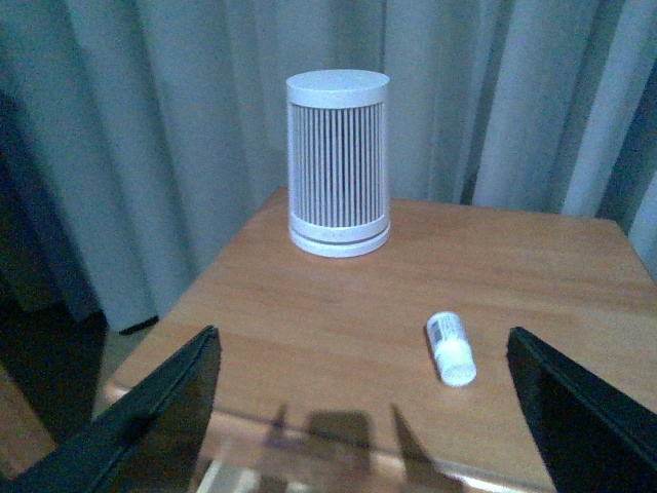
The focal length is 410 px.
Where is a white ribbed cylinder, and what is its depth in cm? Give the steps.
Location: (338, 160)
Edges: (287, 164), (386, 164)
Span in the image = 386 - 287 = 99 px
Physical span ≈ 10.8 cm
Distance = focal length · physical span / span in the image = 410 · 10.8 / 99 = 44.7 cm
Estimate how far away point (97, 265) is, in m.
0.90
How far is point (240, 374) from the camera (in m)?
0.33
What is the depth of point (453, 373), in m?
0.31
